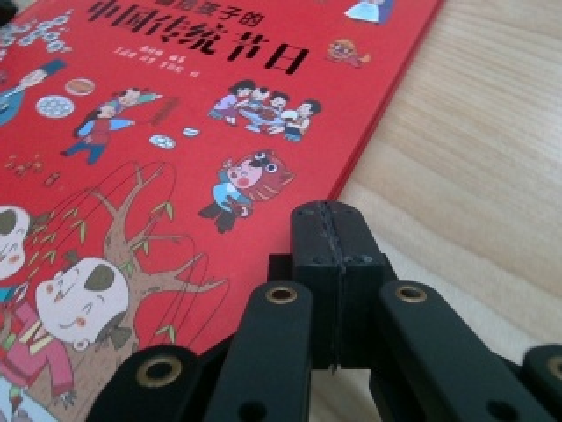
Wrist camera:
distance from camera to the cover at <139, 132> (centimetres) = 13.4
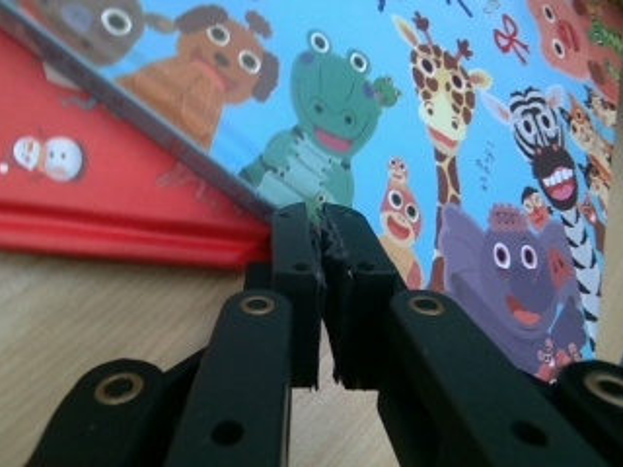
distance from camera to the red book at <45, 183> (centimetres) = 8.4
